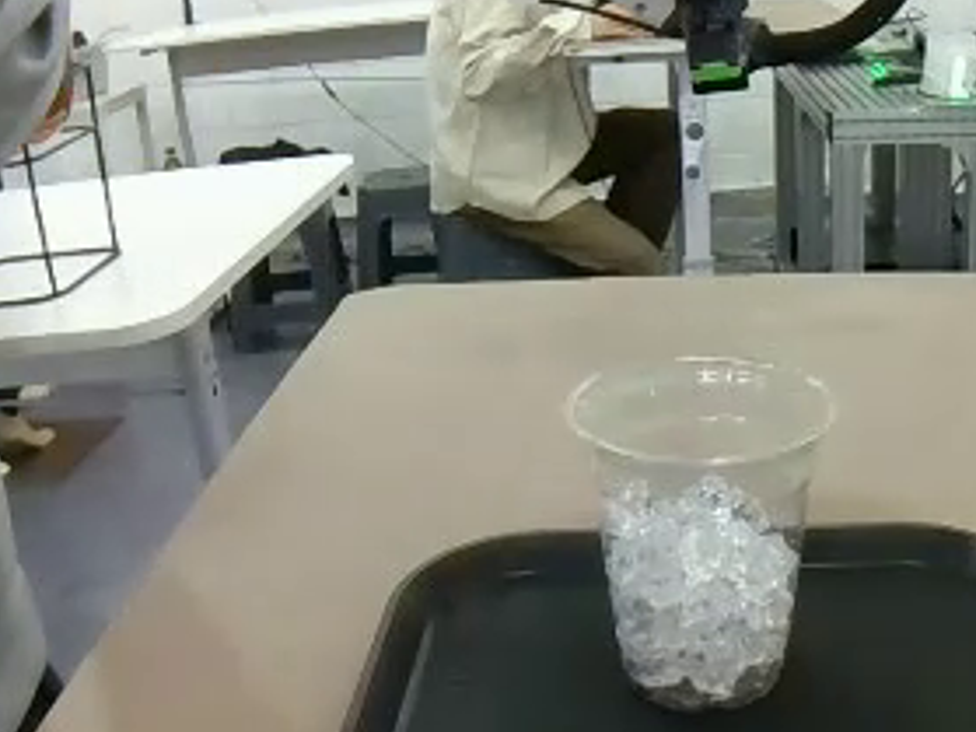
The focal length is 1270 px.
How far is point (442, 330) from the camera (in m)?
0.83
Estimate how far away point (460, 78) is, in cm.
226.2
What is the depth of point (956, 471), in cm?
60.9
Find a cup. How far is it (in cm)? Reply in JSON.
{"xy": [722, 474], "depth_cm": 38.9}
